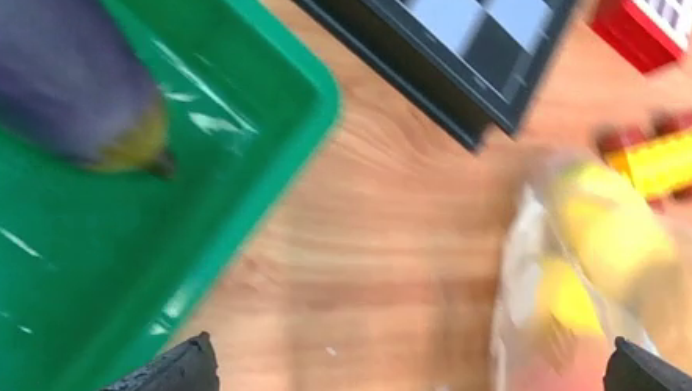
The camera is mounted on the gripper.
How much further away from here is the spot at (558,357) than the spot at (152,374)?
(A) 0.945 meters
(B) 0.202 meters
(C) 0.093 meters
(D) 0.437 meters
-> B
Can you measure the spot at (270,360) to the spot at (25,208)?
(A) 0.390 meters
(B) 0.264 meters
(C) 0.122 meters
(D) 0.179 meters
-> C
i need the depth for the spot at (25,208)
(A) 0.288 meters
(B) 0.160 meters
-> A
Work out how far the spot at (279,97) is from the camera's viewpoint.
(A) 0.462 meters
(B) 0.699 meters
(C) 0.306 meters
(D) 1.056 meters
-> C
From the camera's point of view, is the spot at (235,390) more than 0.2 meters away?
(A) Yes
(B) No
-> A
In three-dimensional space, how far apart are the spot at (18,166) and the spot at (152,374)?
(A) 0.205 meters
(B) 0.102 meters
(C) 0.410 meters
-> A
